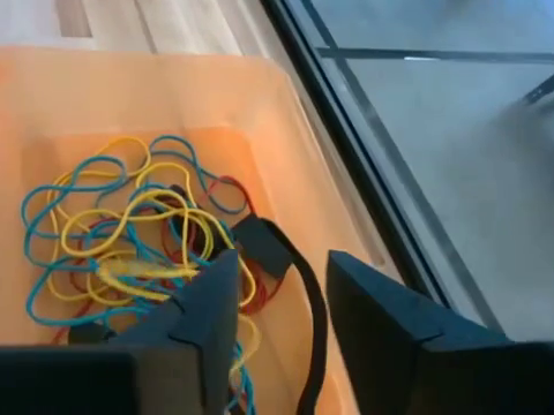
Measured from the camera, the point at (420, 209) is 1.68 meters away.
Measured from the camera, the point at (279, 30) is 0.40 meters away.
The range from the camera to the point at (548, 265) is 1.84 meters.
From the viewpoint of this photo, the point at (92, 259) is 0.21 meters away.
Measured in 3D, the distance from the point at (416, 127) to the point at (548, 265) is 0.90 meters.
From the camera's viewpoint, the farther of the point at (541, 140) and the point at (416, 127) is the point at (541, 140).
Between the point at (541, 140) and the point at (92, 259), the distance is 2.79 meters.
